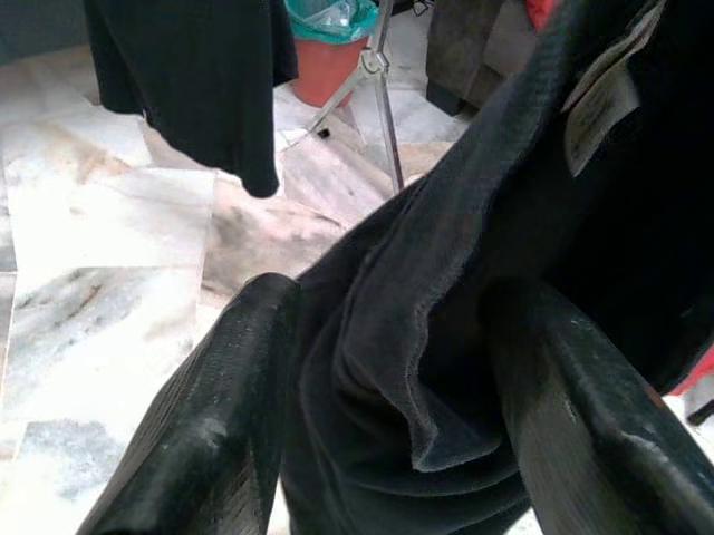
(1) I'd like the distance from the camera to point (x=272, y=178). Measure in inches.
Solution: Point (x=272, y=178) sits 33.2 in from the camera.
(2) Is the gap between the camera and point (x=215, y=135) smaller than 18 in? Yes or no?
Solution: No
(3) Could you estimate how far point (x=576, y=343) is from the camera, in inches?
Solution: In this image, the depth of point (x=576, y=343) is roughly 2.7 in.
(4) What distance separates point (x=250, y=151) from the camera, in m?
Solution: The depth of point (x=250, y=151) is 0.772 m.
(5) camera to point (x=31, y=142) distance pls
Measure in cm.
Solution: Point (x=31, y=142) has a depth from the camera of 108.0 cm.
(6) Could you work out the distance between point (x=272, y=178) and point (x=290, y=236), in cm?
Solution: Straight-line distance, point (x=272, y=178) to point (x=290, y=236): 22.2 cm.
